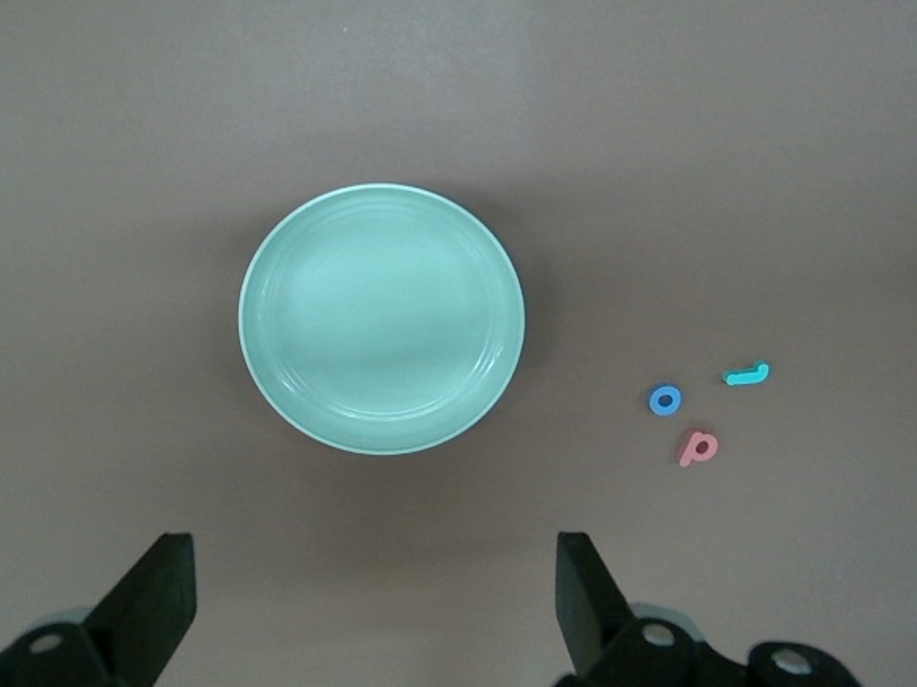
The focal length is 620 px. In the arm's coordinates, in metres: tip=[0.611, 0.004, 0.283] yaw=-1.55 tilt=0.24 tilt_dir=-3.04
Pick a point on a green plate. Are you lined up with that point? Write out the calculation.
Green plate: at (381, 300)
Spot straight below the gripper: (392, 272)
Error right in the image ≈ -0.008 m
Error up in the image ≈ -0.021 m
Image right, in the arm's axes = (cos(yaw), sin(yaw)) = (cos(-1.55), sin(-1.55)) = (0.021, -1.000)
Image up, in the arm's axes = (-sin(yaw), cos(yaw)) = (1.000, 0.021)
Move = error right * image right + error up * image up = -0.008 * (0.021, -1.000) + (-0.021) * (1.000, 0.021) = (-0.021, 0.008) m
New position = tip + move = (0.611, 0.004) + (-0.021, 0.008) = (0.590, 0.012) m
Length of the move = sqrt((-0.021)^2 + 0.008^2) = 0.022 m
Lined up (within 0.02 m)? 0.022 >= 0.02, so no
